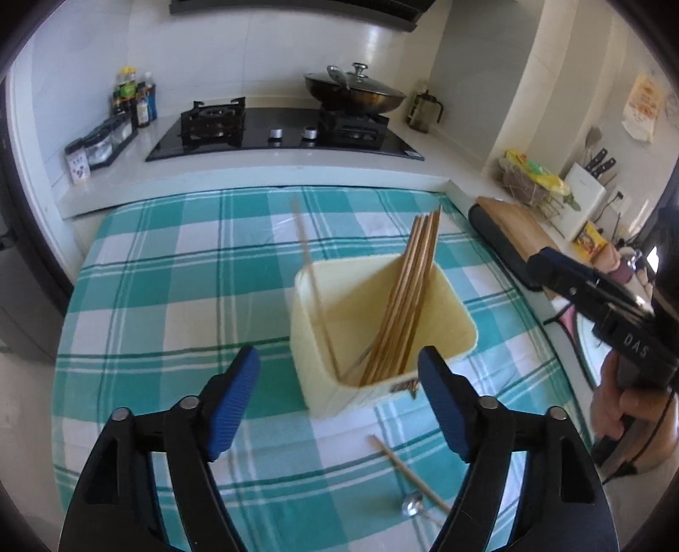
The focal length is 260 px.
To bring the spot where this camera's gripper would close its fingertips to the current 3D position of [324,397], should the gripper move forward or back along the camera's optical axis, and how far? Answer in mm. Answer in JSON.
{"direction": "forward", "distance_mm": 79}

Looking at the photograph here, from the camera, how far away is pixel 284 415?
266 mm

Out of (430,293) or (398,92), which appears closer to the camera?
(430,293)

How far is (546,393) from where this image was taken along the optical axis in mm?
326

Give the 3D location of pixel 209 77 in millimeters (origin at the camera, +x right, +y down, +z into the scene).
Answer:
(-475, -756, 663)

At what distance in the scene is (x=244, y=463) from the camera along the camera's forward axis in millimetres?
218

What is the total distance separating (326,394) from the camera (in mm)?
203

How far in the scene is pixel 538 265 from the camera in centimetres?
13.5

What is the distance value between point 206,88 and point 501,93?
1048 millimetres

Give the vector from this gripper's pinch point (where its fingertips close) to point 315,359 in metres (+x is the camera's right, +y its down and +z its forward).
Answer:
(-0.017, 0.026, 0.067)

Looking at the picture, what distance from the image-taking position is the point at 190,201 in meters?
0.457

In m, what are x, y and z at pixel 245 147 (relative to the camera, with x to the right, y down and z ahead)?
(-0.217, -0.314, 0.534)

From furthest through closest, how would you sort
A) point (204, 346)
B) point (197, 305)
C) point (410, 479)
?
point (197, 305), point (204, 346), point (410, 479)

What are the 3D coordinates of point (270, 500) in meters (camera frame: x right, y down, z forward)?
(-0.070, 0.229, 0.197)

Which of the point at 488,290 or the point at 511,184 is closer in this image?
the point at 488,290

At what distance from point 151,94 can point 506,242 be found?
3.916 feet

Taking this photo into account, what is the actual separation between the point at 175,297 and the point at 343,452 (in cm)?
30.4

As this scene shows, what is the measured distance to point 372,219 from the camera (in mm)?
529

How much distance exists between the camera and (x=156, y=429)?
0.202 ft

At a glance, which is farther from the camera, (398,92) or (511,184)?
(511,184)

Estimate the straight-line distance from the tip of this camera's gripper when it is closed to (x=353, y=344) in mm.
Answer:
205

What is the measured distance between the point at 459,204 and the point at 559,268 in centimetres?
56.9

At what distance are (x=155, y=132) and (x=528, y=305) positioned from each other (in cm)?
110.9

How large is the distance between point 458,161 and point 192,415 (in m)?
0.965

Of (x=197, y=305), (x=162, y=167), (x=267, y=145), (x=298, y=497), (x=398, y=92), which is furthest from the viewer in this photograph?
(x=398, y=92)

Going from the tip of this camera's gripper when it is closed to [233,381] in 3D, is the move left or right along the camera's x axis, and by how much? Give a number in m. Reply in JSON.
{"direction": "left", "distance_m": 0.038}

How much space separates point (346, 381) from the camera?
0.991 ft
